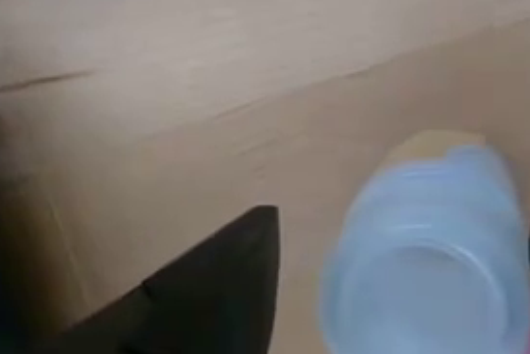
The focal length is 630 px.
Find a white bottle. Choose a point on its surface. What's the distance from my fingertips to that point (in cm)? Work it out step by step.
Where the fingertips would meet: pixel (402, 236), depth ≈ 11.0 cm
White bottle: pixel (426, 283), depth ≈ 9.3 cm
Forward = object depth − fingertip depth = 9.3 − 11.0 = -1.7 cm
Right of the fingertips ≈ 0.2 cm
Down from the fingertips ≈ 0.4 cm
Total distance = √(forward² + right² + down²) = √((-1.7)² + 0.2² + 0.4²) = 1.8 cm
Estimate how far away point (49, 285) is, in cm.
17.9
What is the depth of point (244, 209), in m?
0.16
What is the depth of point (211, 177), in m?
0.16
